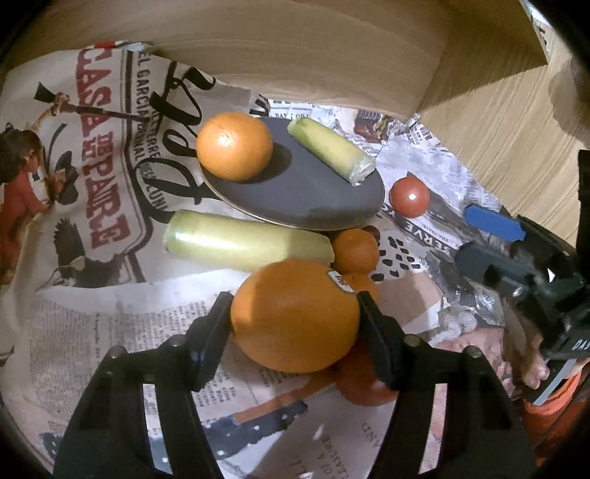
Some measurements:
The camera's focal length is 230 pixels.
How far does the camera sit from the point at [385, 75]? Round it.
Approximately 31 centimeters.
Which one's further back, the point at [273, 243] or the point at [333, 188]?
The point at [333, 188], I'd say.
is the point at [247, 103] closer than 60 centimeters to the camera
Yes.
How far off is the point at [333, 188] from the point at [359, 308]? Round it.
Best guess: 15 centimeters.
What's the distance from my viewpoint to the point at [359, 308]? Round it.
The depth is 10 centimeters.
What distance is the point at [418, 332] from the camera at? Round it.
Maybe 15 centimeters.
